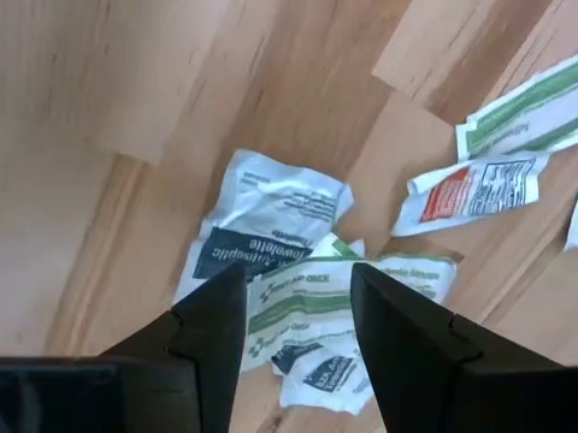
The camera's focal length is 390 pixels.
1. How far forward is the green-and-white strip @ <304, 289>, measured from the fingertips along where the gripper points? (in metres) Tell me briefly.
Around 0.017 m forward.
2. To point the jaws dead-on at the green-and-white strip @ <304, 289>, how much should they move horizontally and vertically in the gripper's frame? (in metres) Answer in a sentence.
Correction is 0.002 m right and 0.010 m down.
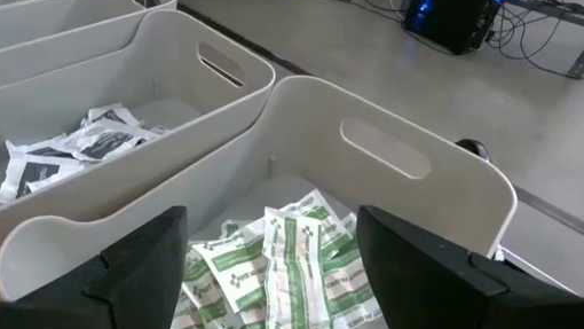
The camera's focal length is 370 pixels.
3. How far forward is the green-strip bin @ <391, 179>, measured from the fingertips along where the gripper points? (in metres) Tell me briefly.
Around 0.109 m forward.
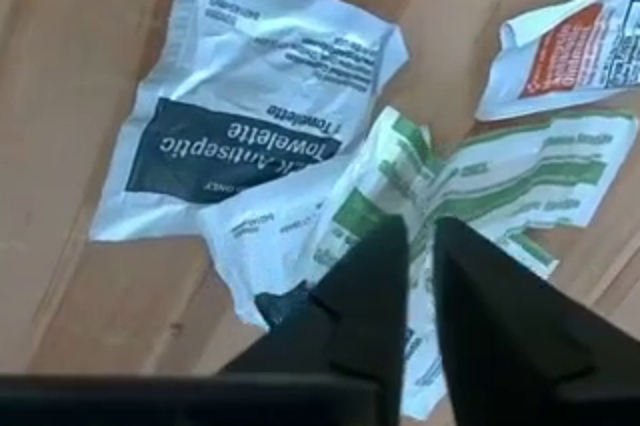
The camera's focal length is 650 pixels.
4. How far forward is the crumpled green-and-white packet @ <493, 181>, measured from the fingertips along where the gripper points? (in metres) Tell me briefly.
Around 0.043 m forward.
